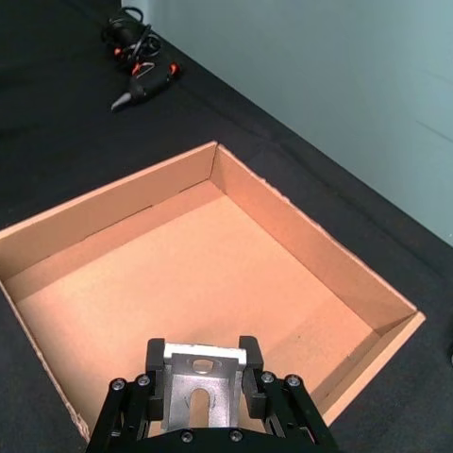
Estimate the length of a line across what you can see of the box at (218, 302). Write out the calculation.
Physical span ≈ 21.1 cm
Opposite edges: (50, 376), (343, 249)
Span in pixels = sqrt((343 - 50)^2 + (376 - 249)^2) = 319 px
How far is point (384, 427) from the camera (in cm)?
22.5
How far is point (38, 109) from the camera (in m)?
0.387
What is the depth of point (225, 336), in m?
0.248
